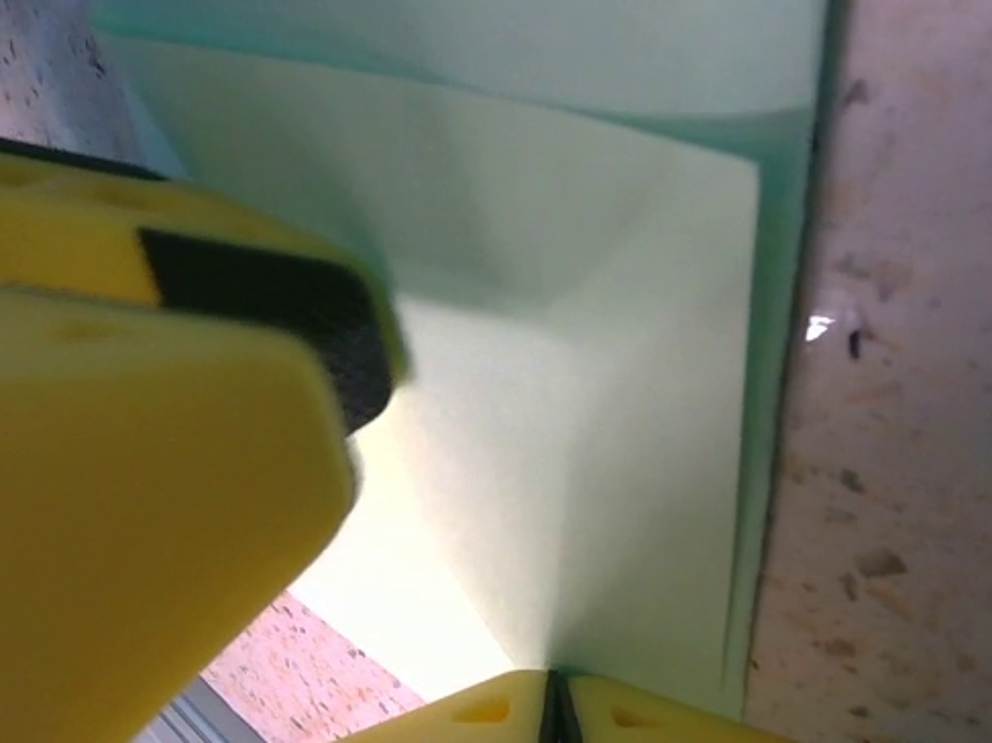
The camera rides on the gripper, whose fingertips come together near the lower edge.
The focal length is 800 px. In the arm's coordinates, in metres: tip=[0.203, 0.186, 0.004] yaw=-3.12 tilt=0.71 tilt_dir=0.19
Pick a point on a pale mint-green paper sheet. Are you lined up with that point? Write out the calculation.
Pale mint-green paper sheet: at (561, 511)
Going straight down, the gripper lands at: (571, 702)
Offset right in the picture ≈ 0.000 m
Offset up in the picture ≈ 0.030 m
Picture right, in the arm's axes = (cos(yaw), sin(yaw)) = (cos(-3.12), sin(-3.12)) = (-1.000, -0.022)
Picture up, in the arm's axes = (-sin(yaw), cos(yaw)) = (0.022, -1.000)
Move = offset right × picture right + offset up × picture up = 0.000 × (-1.000, -0.022) + 0.030 × (0.022, -1.000) = (0.001, -0.030) m
Goal = tip + move = (0.203, 0.186) + (0.001, -0.030) = (0.204, 0.156) m
Length of the move = √(0.001² + (-0.030)²) = 0.030 m
Lined up (within 0.02 m)? 0.030 ≥ 0.02, so no
